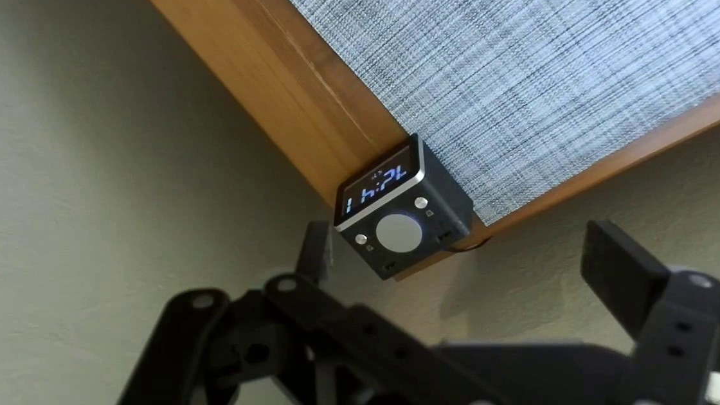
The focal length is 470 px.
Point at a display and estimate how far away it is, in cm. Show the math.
Position in the image: (377, 182)
Edge pixels: (341, 207), (411, 159)
Apparent size = √((411 - 341)² + (207 - 159)²) = 85 px
True size ≈ 7.6 cm
Depth = focal length × true size / apparent size = 470 × 7.6 / 85 = 42.0 cm
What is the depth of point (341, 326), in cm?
9.2
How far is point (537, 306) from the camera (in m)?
0.468
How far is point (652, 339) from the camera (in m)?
0.088
